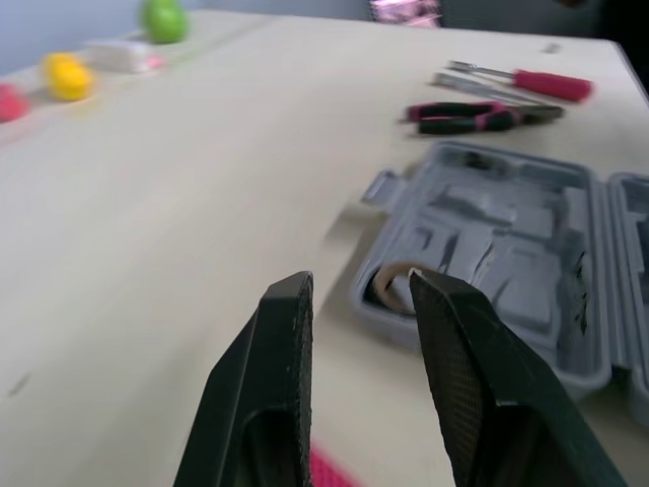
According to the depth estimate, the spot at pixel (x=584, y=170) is 0.274 m from the camera.
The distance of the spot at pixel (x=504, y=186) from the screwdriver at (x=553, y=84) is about 0.233 m.
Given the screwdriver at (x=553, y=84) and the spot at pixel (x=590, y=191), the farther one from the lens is the screwdriver at (x=553, y=84).
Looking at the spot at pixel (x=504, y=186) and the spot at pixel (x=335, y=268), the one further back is the spot at pixel (x=504, y=186).
